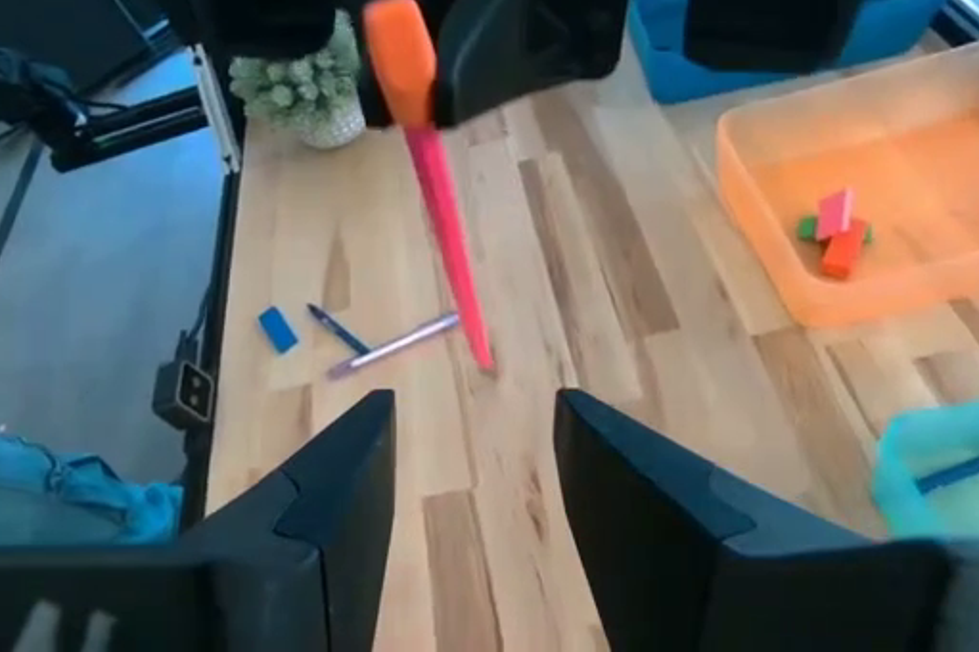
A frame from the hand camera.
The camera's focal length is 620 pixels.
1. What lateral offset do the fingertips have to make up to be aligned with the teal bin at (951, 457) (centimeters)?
Just about 32.1 centimeters to the right.
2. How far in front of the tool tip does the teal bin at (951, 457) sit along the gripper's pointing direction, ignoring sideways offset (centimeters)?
Looks like 23.4 centimeters.
